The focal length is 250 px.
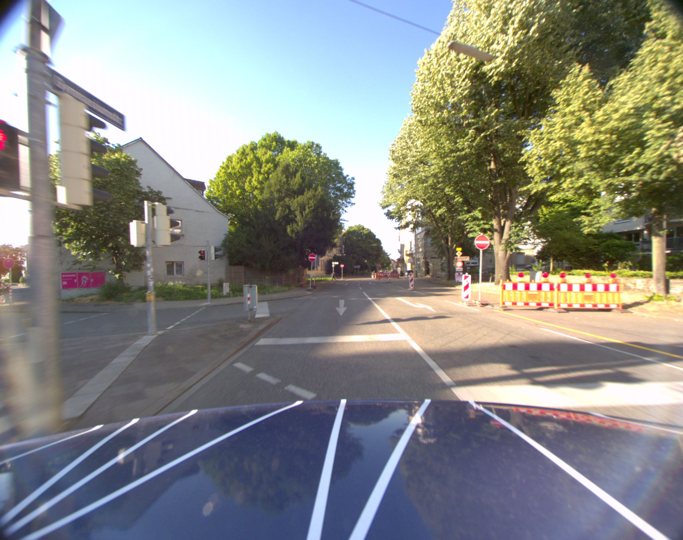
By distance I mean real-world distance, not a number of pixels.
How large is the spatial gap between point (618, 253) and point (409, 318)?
27.5 meters

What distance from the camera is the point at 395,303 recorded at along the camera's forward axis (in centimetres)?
1212

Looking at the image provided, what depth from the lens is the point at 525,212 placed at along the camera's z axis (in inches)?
623

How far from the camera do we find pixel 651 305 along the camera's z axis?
870cm

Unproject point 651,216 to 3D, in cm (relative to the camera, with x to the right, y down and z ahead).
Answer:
(1123, -191, 890)

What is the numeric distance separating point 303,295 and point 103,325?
10.2 meters

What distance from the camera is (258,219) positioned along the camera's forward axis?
2112 cm

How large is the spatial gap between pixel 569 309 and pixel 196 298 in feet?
58.0

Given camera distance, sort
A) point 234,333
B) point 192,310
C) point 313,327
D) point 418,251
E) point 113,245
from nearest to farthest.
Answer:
point 234,333, point 313,327, point 192,310, point 113,245, point 418,251

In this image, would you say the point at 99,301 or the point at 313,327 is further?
the point at 99,301

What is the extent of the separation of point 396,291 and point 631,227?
25.5 m

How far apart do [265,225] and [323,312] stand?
1256 centimetres

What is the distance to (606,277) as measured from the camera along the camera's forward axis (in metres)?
14.7

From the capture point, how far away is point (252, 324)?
7707 mm

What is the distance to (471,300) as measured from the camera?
42.2 feet

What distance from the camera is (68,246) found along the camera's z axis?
13944mm

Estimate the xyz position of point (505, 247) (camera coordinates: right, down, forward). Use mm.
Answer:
(11273, -1564, 16954)

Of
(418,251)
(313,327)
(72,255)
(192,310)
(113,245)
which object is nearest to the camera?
(313,327)

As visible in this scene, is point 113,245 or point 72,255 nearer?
point 113,245

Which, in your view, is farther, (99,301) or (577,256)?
(577,256)

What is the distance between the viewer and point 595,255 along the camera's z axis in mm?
25199

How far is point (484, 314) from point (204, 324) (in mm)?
9770

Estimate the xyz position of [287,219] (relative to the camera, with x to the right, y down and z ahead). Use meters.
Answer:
(-4.40, -4.13, 20.60)
